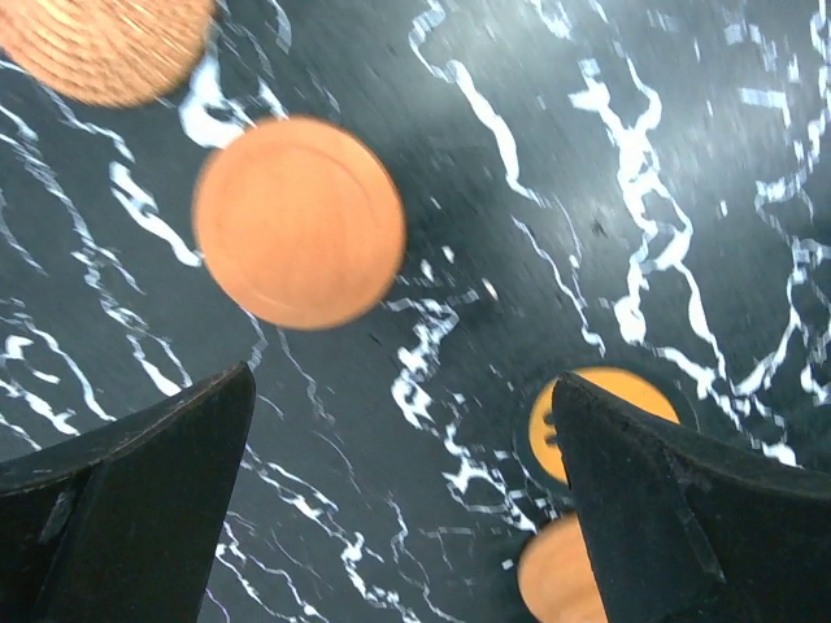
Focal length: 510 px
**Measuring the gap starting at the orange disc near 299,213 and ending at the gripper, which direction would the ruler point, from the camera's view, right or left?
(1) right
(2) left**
1

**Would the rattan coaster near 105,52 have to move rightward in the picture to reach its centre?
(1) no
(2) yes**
2

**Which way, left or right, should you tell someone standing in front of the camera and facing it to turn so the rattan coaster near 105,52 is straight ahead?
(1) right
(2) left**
1

